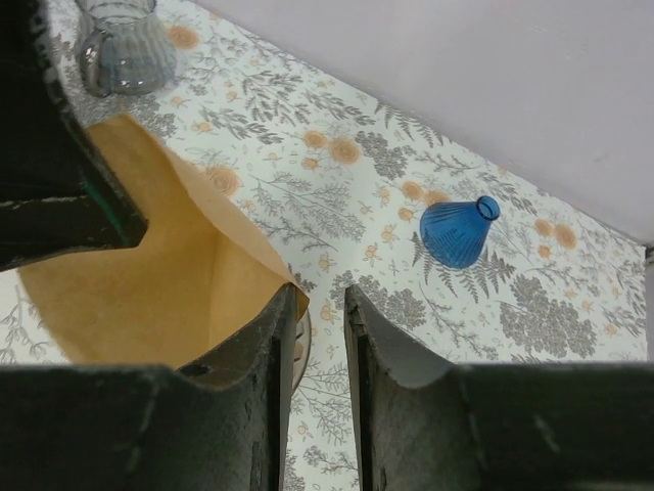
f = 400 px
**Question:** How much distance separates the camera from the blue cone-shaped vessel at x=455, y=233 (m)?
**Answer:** 0.492 m

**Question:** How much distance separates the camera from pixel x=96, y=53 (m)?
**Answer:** 0.390 m

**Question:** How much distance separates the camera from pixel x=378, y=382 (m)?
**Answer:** 0.069 m

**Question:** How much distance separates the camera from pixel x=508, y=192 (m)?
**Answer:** 0.593 m

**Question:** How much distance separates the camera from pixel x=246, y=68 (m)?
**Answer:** 0.536 m

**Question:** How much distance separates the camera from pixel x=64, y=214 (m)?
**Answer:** 0.128 m

